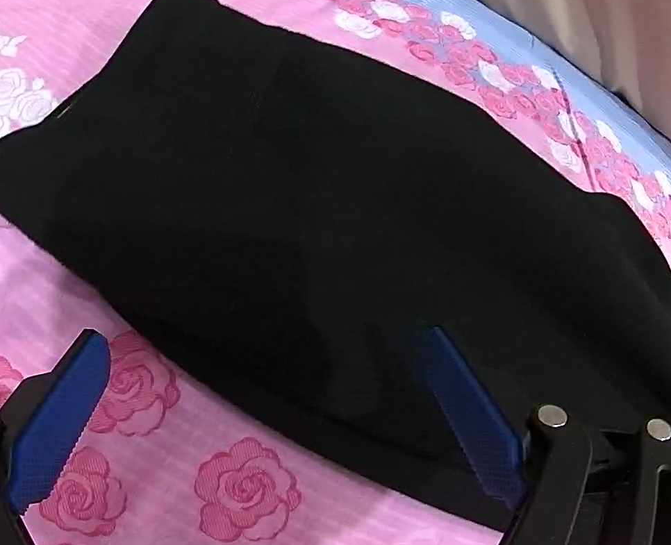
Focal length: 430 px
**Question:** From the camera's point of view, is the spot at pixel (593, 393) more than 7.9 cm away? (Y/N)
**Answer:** Y

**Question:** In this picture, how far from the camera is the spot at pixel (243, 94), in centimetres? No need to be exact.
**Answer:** ~17 cm

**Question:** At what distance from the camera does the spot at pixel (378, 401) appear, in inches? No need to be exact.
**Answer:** ~6 in

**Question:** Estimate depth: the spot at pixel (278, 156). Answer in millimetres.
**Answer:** ~174 mm

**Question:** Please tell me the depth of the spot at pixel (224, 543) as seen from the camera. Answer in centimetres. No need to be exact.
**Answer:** ~12 cm

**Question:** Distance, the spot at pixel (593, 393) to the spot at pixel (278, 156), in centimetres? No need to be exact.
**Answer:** ~20 cm

